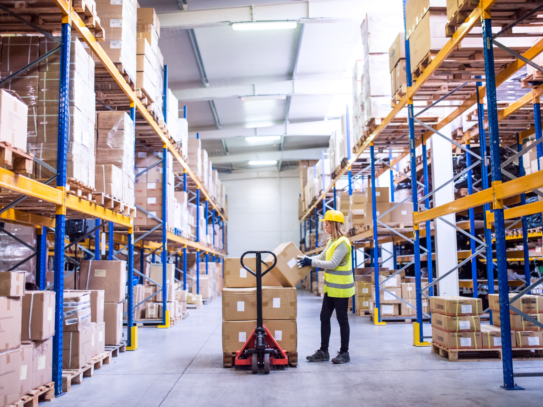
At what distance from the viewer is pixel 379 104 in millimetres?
8745

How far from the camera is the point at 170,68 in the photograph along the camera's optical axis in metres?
13.8

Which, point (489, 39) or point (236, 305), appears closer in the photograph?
point (489, 39)

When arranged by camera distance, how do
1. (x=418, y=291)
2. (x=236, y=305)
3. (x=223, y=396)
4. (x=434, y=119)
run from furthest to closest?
(x=434, y=119) → (x=418, y=291) → (x=236, y=305) → (x=223, y=396)

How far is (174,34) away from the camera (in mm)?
11767

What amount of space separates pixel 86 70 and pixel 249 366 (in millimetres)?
3775

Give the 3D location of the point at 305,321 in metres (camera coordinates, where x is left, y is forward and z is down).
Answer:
(-0.70, 10.02, 2.48)

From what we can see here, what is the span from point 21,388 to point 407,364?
158 inches

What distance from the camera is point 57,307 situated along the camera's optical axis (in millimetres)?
4427

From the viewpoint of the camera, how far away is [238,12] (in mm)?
10913

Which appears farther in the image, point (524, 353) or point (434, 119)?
point (434, 119)

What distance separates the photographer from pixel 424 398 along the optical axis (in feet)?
13.5

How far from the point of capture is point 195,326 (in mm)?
9387

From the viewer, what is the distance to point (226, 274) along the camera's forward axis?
5650mm

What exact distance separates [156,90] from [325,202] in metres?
9.51

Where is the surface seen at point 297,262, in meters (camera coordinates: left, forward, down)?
(-0.31, 5.64, 0.69)

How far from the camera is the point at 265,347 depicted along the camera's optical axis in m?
5.25

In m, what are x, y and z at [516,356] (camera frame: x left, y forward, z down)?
(-2.94, 5.77, 1.83)

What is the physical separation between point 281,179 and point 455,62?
2074 cm

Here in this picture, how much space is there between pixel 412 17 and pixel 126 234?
21.2 ft

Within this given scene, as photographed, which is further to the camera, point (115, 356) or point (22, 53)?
point (115, 356)

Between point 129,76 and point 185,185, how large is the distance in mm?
5331

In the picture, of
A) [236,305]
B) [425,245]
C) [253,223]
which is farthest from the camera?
[253,223]
